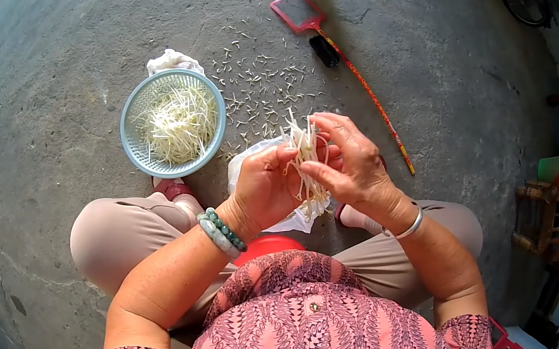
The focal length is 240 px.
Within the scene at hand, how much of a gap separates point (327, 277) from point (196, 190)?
1.529 ft

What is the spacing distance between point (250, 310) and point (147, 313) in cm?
11.7

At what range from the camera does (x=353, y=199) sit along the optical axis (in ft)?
0.827

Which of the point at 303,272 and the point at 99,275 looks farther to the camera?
the point at 303,272

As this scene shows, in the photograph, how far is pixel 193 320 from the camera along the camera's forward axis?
11.82 inches

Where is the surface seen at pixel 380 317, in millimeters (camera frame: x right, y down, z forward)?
(118, 158, 214)

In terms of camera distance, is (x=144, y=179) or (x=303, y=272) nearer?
(x=303, y=272)

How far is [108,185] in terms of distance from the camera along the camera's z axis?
0.645 metres

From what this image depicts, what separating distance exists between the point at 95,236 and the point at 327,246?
66.2cm

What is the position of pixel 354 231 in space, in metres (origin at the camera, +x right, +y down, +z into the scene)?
(0.248, 0.181, 0.733)

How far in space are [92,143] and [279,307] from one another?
803 mm

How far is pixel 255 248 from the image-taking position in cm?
63.5

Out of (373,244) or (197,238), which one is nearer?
(197,238)

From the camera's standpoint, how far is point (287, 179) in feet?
0.981

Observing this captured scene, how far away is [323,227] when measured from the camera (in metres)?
0.721

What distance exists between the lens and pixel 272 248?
647 millimetres

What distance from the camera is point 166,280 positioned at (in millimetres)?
218

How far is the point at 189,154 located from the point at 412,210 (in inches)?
21.92

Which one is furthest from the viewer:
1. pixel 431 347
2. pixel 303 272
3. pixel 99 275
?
pixel 303 272

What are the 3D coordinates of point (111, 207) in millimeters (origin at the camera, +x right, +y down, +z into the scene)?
(-217, 39, 249)

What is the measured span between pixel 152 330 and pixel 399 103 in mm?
890

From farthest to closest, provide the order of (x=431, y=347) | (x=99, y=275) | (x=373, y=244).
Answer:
1. (x=373, y=244)
2. (x=99, y=275)
3. (x=431, y=347)

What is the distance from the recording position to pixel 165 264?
0.747 feet
